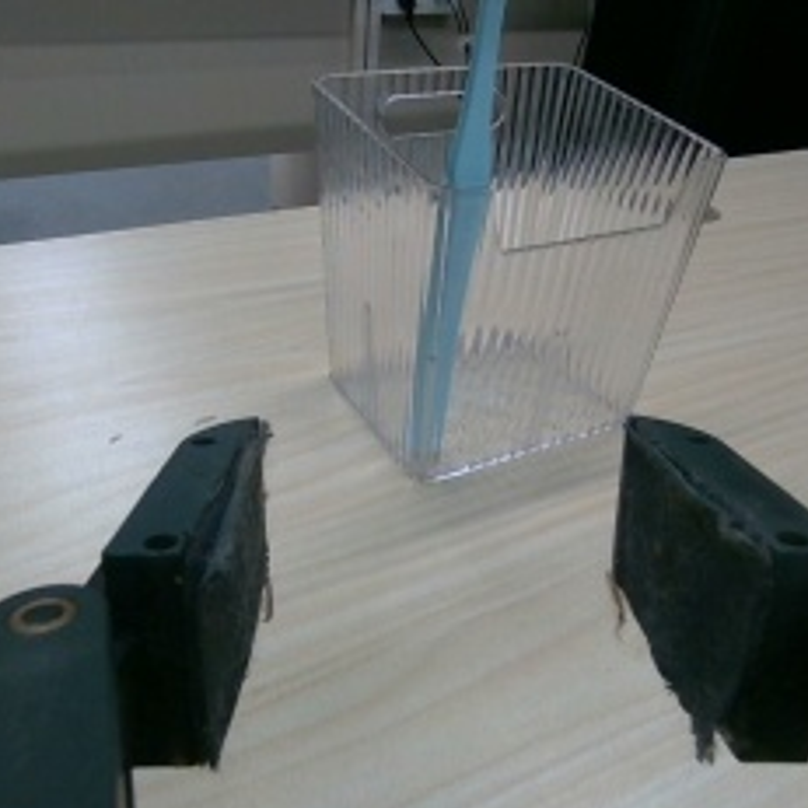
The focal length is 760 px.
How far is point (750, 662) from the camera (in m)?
0.073
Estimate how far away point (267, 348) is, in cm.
33.3
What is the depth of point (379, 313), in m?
0.248
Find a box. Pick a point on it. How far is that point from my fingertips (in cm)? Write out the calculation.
Where the fingertips would meet: pixel (449, 470), depth ≈ 11.4 cm
Box: pixel (508, 264), depth ≈ 21.9 cm
Forward = object depth − fingertip depth = 21.9 − 11.4 = 10.5 cm
Right of the fingertips ≈ 2.6 cm
Down from the fingertips ≈ -5.2 cm
Straight-line distance = √(forward² + right² + down²) = √(10.5² + 2.6² + (-5.2)²) = 12.0 cm
